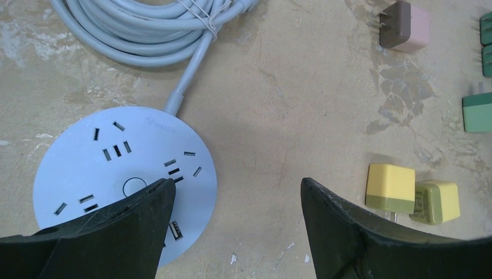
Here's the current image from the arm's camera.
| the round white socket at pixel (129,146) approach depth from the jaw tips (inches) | 0.9 |
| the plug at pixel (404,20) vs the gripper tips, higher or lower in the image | higher |
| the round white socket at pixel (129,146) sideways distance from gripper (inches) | left 2.7 |
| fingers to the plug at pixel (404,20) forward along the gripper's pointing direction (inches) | 7.1 |
